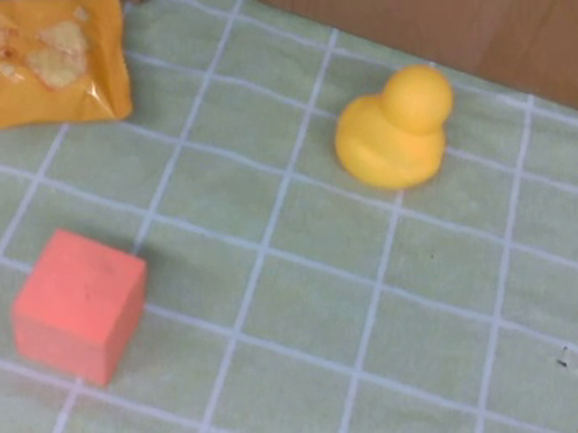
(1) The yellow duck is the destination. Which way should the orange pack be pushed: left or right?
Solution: Right.
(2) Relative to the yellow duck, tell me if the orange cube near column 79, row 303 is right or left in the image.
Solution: Left.
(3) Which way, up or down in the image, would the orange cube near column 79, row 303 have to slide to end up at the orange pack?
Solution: Up.
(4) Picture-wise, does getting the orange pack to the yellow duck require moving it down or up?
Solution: Down.
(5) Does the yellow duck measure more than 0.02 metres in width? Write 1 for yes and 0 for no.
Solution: 1
